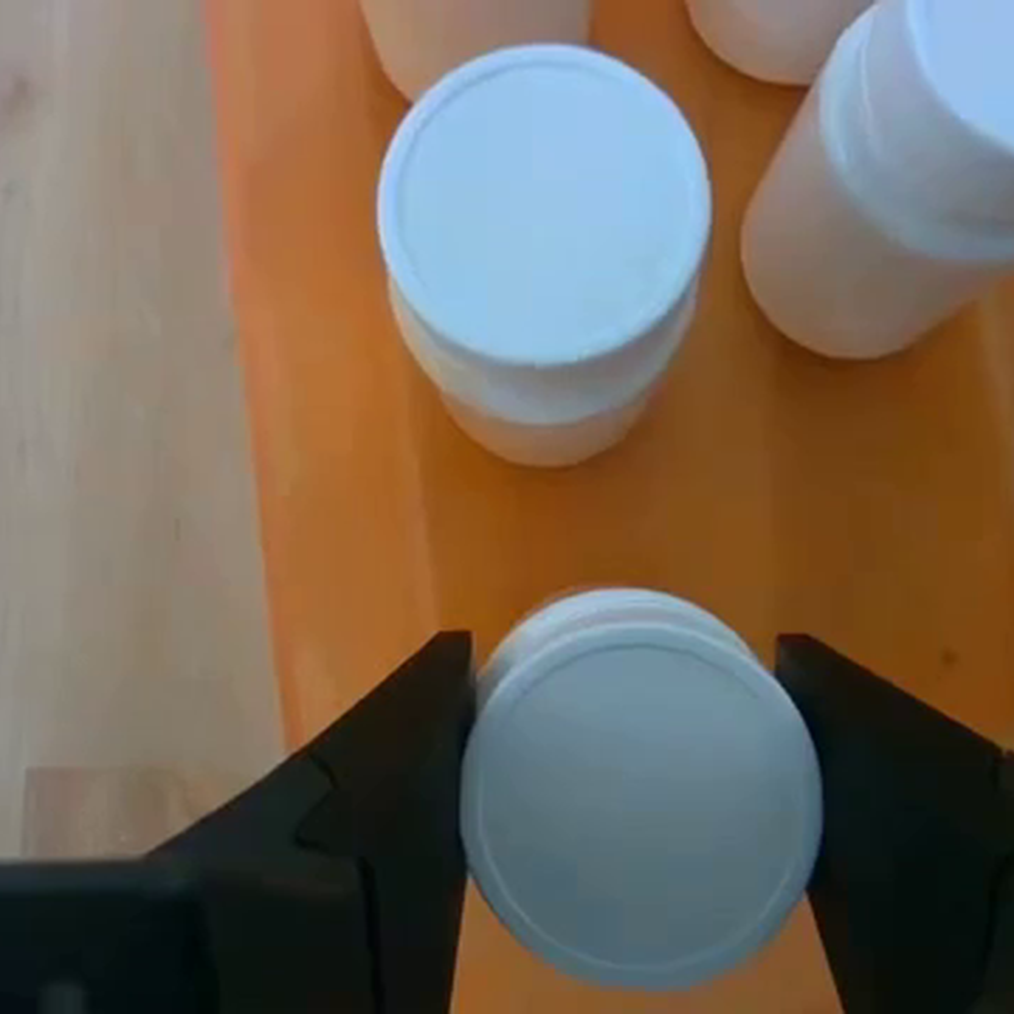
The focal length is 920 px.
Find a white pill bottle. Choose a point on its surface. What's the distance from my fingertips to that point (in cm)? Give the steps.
Where the fingertips would meet: pixel (624, 676), depth ≈ 11.0 cm
White pill bottle: pixel (640, 804), depth ≈ 8.5 cm
Ahead = object depth - fingertip depth = 8.5 - 11.0 = -2.5 cm
Right of the fingertips ≈ -0.1 cm
Down from the fingertips ≈ 0.8 cm
Total distance = √(ahead² + right² + down²) = √((-2.5)² + (-0.1)² + 0.8²) = 2.6 cm
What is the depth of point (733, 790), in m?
0.09
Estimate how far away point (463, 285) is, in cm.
9.6
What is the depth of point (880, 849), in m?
0.08
